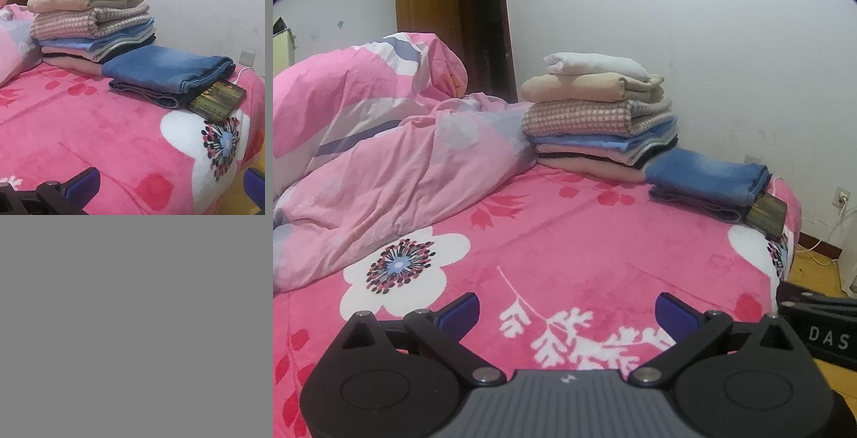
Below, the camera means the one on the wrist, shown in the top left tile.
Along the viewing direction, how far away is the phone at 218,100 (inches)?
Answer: 16 inches
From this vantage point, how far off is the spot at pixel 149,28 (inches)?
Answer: 24 inches
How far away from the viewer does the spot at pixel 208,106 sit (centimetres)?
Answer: 40 centimetres
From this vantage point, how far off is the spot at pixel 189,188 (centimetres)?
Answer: 28 centimetres
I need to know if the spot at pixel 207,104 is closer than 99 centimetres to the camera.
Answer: Yes
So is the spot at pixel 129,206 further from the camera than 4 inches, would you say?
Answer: Yes
